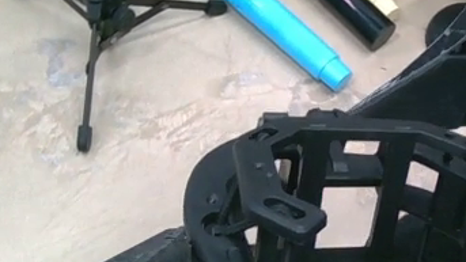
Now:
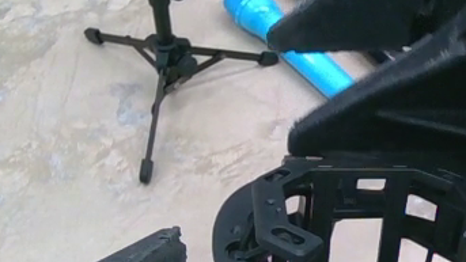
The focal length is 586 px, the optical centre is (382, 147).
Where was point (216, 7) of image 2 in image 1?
out of view
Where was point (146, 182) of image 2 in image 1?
[84, 150]
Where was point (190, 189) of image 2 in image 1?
[136, 156]
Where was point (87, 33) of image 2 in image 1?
out of view
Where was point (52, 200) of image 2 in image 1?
out of view
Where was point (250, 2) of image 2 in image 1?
out of view
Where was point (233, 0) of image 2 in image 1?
out of view
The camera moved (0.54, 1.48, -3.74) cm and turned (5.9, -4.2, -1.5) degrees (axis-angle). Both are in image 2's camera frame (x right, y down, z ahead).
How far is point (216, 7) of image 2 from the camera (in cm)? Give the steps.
Same point in image 1: out of view, so can't triangulate
Depth ≈ 67.5 cm
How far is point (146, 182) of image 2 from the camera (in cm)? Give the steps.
Same point in image 1: (84, 150)
Lens distortion: small
Corrected for the turn = (84, 150) rotated by (-5.9, 4.2, 1.5) degrees = (134, 202)
Disparity in y = 202 - 182 = 20 px
Pixels from centre = 202 - 147 = 55 px
Depth = (focal length × move down - pixels from centre × move ahead) / disparity = (586 × 1.48 - 55 × (-3.74)) / 20 = (867.28 - (-205.7)) / 20 = 1072.98 / 20 = 53.6 cm
